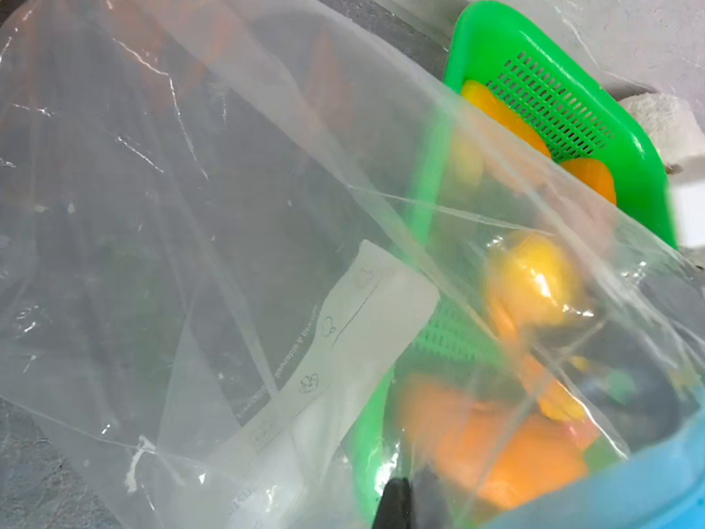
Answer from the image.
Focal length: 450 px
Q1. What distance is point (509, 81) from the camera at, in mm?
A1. 358 millimetres

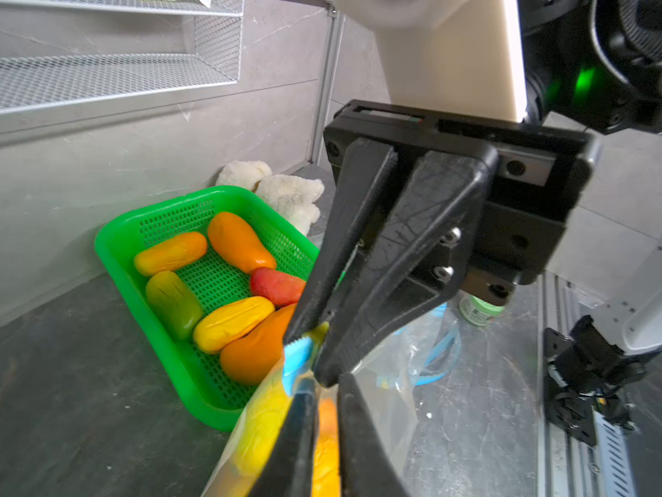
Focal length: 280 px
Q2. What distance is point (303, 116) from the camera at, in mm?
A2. 823 millimetres

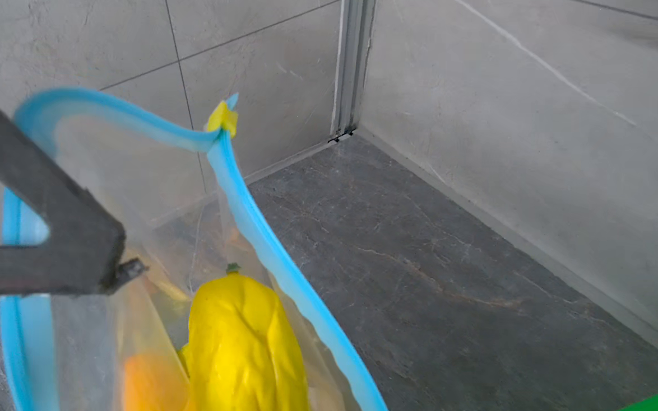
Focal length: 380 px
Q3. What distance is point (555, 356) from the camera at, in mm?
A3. 429 millimetres

